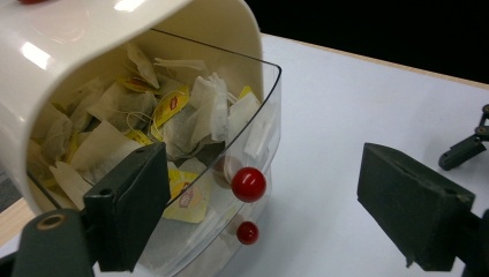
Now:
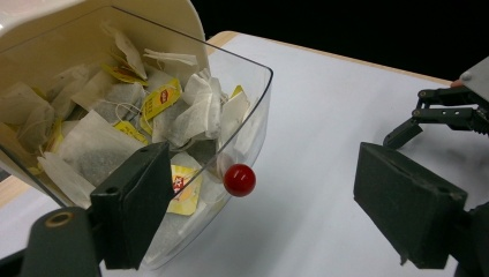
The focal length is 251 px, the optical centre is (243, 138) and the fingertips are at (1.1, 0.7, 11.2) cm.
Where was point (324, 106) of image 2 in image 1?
[363, 117]
